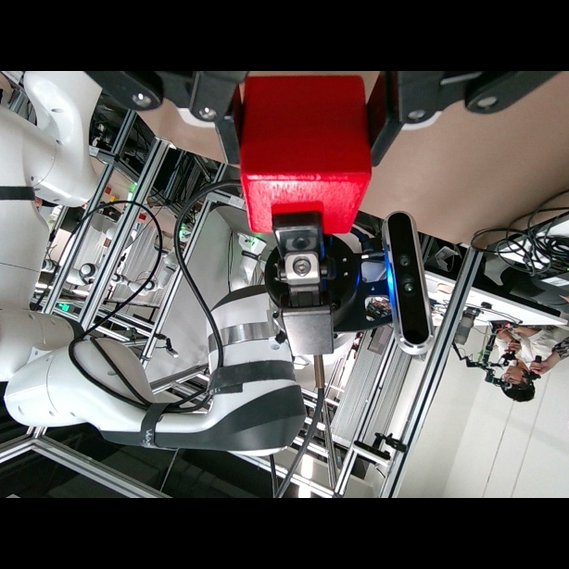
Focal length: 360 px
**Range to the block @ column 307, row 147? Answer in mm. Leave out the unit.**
133

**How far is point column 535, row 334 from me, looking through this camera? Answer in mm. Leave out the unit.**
2075

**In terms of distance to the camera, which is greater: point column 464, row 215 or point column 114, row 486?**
point column 114, row 486

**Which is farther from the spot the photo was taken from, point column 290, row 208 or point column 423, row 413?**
point column 423, row 413

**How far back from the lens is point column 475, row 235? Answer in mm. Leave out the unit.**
1091

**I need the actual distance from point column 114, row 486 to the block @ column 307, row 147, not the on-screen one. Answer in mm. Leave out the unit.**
1426

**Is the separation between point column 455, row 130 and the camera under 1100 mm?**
Yes.

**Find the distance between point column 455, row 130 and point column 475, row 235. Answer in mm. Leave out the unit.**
504

